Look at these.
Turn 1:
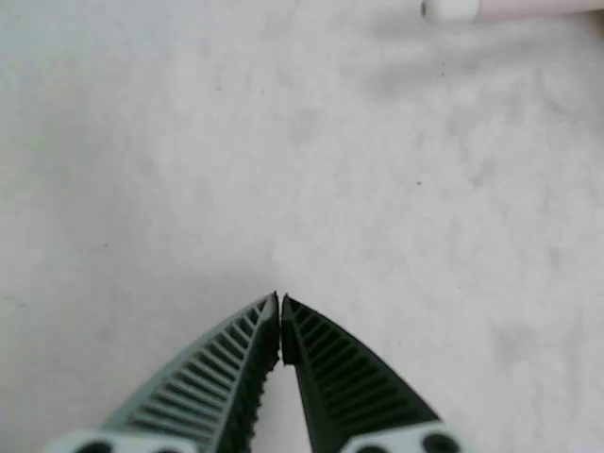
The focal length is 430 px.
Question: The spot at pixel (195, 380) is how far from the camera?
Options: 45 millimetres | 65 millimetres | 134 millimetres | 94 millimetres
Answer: 94 millimetres

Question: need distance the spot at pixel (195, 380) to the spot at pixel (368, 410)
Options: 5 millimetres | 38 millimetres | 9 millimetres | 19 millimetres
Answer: 38 millimetres

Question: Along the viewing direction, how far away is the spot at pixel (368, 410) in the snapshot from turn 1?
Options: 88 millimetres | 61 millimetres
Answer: 88 millimetres

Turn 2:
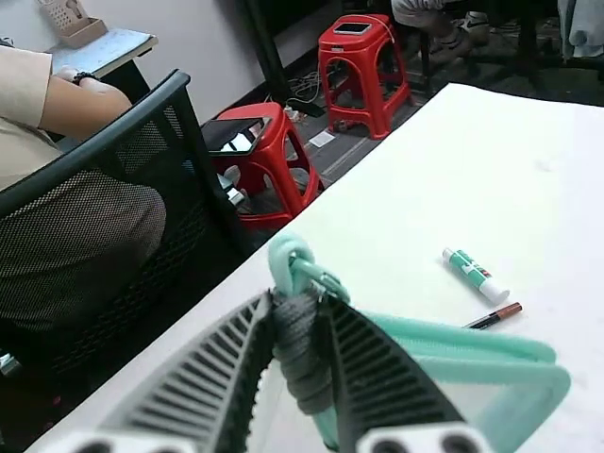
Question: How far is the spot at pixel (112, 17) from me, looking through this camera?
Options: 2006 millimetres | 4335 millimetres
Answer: 2006 millimetres

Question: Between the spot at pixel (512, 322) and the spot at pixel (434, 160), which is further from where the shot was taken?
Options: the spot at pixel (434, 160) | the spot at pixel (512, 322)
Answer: the spot at pixel (434, 160)

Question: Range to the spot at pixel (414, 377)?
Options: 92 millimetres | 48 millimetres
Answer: 92 millimetres

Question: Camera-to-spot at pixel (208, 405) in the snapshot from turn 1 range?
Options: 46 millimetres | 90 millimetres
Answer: 90 millimetres

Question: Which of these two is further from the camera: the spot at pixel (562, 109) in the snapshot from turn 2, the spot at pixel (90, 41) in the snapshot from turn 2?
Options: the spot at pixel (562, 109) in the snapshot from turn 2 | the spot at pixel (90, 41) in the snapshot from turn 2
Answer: the spot at pixel (90, 41) in the snapshot from turn 2

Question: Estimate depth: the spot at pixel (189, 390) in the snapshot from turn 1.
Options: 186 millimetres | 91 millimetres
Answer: 91 millimetres

